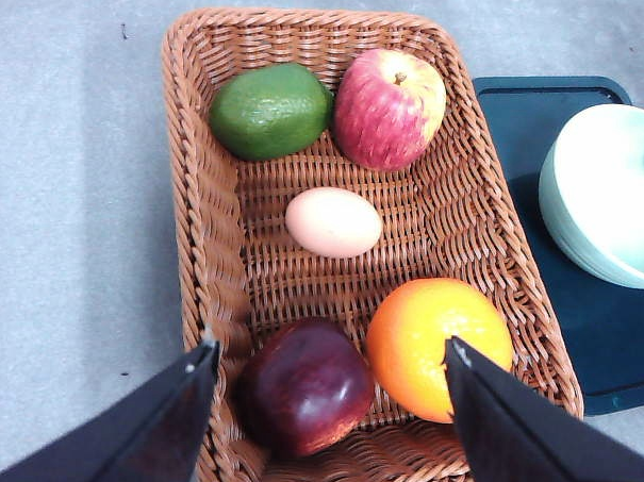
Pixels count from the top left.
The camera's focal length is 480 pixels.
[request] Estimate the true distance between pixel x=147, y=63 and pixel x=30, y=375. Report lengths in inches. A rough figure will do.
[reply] 9 in
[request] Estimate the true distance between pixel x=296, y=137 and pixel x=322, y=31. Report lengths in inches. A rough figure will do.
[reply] 3 in
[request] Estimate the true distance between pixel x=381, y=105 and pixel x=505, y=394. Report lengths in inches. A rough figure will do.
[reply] 9 in
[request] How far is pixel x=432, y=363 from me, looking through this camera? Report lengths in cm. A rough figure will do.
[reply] 24 cm
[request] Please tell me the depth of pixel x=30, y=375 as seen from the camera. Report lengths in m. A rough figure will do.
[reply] 0.27 m
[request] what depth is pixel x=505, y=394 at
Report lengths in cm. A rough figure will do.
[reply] 9 cm
